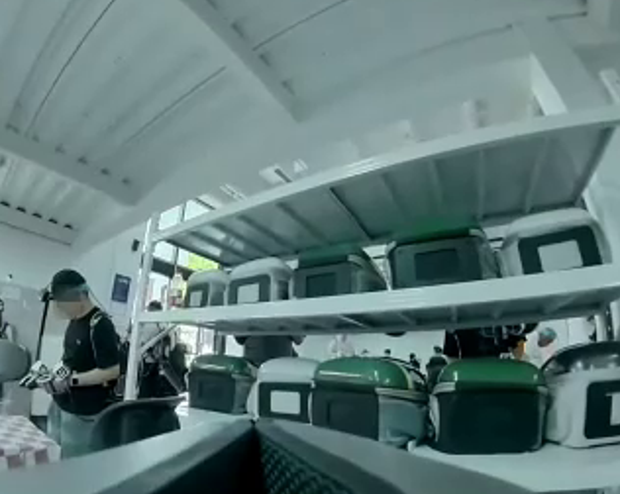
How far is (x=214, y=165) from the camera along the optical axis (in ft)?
7.344

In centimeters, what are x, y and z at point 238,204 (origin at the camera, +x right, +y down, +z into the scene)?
(-27.9, -17.0, 114.7)

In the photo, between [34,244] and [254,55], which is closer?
[254,55]

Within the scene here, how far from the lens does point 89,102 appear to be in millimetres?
1683

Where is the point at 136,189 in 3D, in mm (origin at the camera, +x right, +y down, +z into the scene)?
(-1777, -643, 2749)

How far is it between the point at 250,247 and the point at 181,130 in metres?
1.220

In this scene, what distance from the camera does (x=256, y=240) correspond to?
1.486 m

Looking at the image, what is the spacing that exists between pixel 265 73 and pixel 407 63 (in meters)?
0.814

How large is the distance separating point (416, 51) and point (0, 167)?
385.8 centimetres

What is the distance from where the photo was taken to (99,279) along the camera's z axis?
12.511 feet

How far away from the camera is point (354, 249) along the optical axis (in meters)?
1.037

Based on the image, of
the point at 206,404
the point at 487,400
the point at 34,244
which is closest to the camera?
the point at 487,400

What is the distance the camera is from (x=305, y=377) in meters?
0.985

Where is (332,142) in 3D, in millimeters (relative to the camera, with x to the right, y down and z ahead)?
(152, -668, 1876)

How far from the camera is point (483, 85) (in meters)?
1.435

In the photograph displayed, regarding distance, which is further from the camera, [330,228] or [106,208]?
[106,208]

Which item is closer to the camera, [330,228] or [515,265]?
[515,265]

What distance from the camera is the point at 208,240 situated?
4.835 ft

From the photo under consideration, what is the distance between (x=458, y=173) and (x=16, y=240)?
4822 millimetres

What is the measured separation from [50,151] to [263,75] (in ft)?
6.787

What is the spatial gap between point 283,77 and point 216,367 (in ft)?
5.507

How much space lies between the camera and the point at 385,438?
26.76 inches

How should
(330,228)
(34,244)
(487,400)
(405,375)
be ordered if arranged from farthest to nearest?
(34,244) > (330,228) > (405,375) > (487,400)
